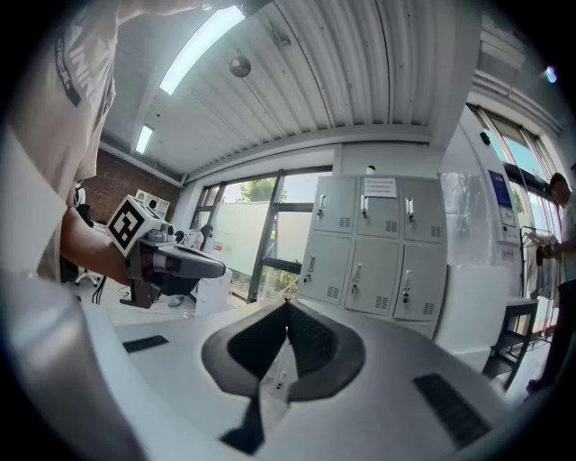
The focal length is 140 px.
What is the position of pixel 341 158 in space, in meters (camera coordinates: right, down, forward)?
(0.635, -0.877, 1.476)

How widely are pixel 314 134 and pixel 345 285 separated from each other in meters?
1.858

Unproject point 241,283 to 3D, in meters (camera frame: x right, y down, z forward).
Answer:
(-0.752, 0.839, 2.008)

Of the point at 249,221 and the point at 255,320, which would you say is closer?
the point at 255,320

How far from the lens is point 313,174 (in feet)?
6.513

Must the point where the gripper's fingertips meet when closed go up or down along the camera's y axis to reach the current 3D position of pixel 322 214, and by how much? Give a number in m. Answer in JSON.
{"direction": "up", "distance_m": 0.161}

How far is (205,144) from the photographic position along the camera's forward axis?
2.165m

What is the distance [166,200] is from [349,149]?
4.645 metres

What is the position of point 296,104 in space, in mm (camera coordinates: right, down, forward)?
(90, -1537, 1314)

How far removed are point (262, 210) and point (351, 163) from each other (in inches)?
58.27

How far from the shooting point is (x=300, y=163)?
196.2 cm

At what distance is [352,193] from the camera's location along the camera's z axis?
0.871m

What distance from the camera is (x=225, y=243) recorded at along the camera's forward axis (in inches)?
61.46

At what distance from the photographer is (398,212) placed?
0.703 metres

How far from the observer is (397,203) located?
2.351 feet

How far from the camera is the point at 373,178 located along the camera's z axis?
2.706ft

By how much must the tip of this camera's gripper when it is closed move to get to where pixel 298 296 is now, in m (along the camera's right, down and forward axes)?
(0.068, 0.388, 0.741)

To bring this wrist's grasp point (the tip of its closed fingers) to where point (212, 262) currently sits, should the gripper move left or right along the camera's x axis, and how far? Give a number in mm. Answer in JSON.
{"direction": "left", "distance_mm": 111}

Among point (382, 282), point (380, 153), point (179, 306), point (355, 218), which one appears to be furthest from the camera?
point (179, 306)

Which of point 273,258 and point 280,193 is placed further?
point 280,193

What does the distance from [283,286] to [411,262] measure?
4.830 feet

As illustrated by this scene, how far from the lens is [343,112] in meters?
1.270

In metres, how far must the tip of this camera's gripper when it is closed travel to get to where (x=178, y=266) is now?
0.158

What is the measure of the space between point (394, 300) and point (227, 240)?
1.682 meters

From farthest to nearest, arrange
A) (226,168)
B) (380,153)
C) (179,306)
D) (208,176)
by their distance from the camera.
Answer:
(208,176) → (226,168) → (179,306) → (380,153)

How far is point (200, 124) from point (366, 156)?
8.456ft
